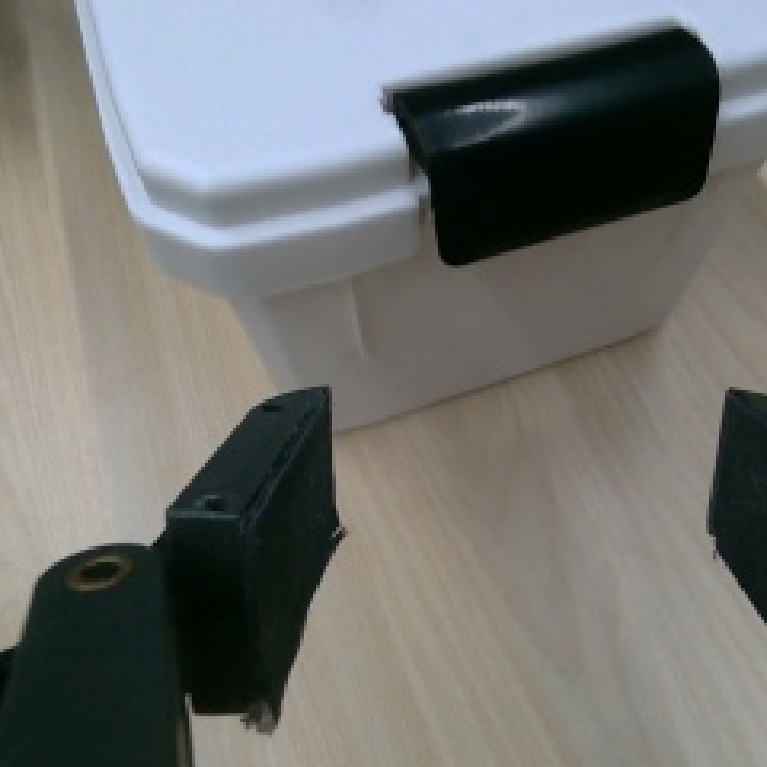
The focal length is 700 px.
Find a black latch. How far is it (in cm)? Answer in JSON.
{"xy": [564, 142], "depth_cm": 14.2}
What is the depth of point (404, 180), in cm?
14.1
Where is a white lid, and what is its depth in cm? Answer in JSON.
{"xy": [244, 84], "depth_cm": 14.1}
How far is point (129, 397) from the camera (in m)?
0.266
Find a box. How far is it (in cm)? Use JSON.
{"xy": [445, 174], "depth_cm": 13.8}
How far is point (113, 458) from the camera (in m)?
0.255
